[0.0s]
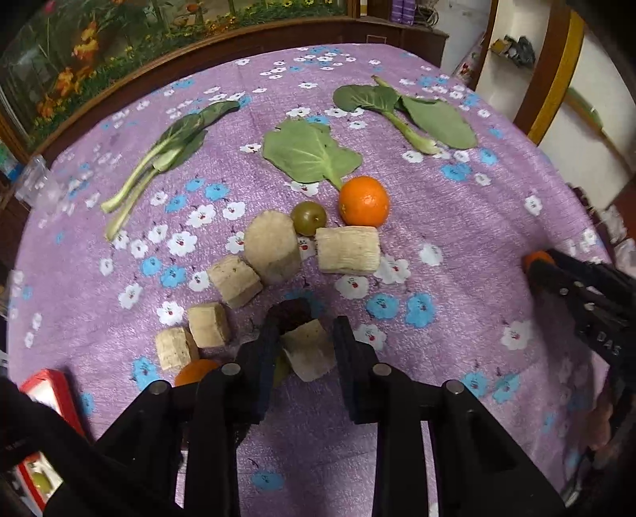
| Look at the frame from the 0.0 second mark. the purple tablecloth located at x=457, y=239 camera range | 0.163 meters. |
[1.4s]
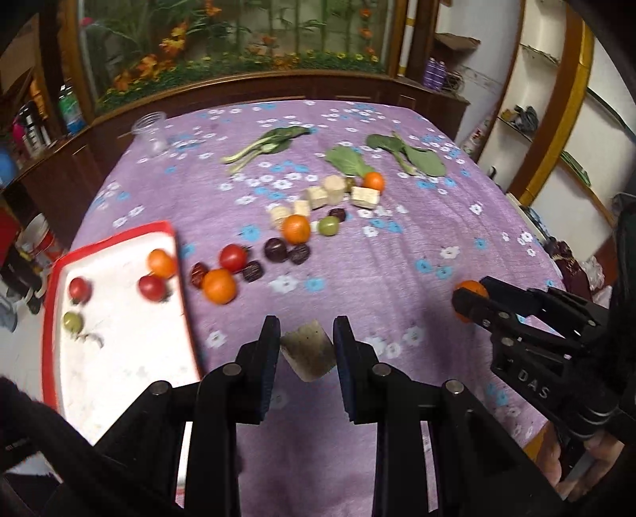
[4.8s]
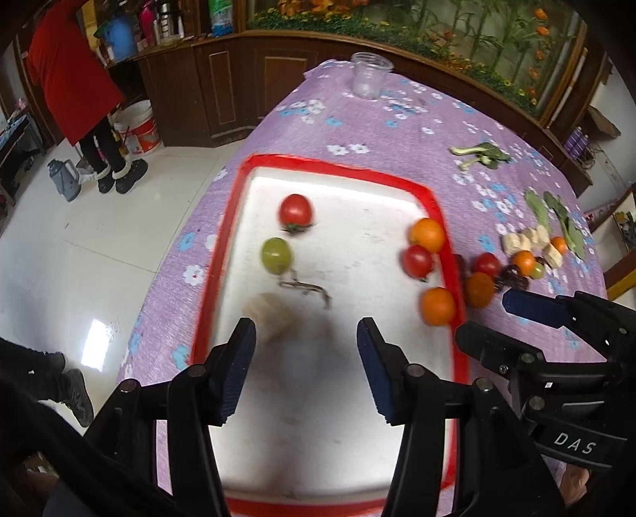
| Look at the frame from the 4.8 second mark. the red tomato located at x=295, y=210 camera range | 0.197 meters. |
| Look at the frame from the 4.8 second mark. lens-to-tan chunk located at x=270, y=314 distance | 0.161 meters. |
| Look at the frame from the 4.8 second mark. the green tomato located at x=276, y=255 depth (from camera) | 0.183 meters. |
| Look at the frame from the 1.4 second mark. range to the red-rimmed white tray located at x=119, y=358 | 0.187 meters. |
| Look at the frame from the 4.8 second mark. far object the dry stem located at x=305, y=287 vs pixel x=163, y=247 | Pixel x=163, y=247. |
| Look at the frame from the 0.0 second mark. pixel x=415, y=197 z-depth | 0.182 meters. |
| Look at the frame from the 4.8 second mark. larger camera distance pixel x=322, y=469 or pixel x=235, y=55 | Pixel x=235, y=55. |
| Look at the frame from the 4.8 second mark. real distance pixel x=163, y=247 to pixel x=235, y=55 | 1.096 meters. |
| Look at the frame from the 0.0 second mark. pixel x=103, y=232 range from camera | 0.190 meters. |
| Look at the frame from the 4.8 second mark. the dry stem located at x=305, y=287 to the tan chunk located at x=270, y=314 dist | 0.046 meters. |
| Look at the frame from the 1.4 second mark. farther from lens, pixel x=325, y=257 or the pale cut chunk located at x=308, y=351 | Pixel x=325, y=257. |
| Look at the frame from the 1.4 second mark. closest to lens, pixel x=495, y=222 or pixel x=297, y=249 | Pixel x=297, y=249. |
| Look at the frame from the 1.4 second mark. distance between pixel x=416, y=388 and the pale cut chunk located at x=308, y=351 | 0.061 meters. |
